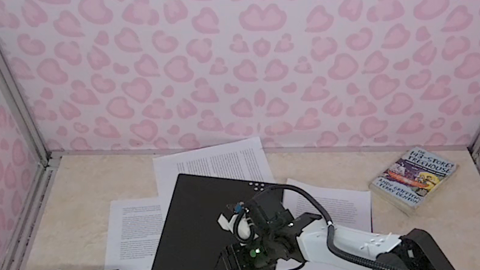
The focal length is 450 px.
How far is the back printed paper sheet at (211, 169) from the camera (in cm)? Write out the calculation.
Physical size ~ 29.9 cm
Opposite edges: (156, 181), (266, 157)
Size in the image = sqrt((266 - 156)**2 + (181 - 157)**2) = 113 px
Distance = focal length * physical size / size in the image = 450 * 29.9 / 113 = 119.1 cm
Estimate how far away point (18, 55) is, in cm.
103.8
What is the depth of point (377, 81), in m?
1.107
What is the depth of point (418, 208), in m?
1.073
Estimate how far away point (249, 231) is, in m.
0.911
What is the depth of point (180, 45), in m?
1.034
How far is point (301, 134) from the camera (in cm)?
123.2
